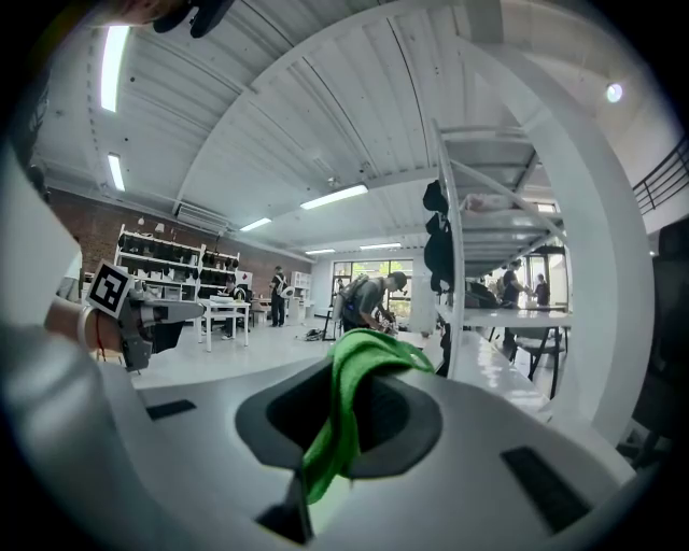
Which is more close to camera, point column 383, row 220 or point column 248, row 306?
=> point column 248, row 306
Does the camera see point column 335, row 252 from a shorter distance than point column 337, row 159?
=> no
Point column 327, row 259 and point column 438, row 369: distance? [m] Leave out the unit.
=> 5.0
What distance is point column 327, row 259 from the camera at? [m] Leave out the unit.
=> 5.3
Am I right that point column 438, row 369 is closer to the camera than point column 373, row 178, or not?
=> yes
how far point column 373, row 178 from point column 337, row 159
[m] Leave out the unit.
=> 0.6
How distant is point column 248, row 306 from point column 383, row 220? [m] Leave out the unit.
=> 3.5
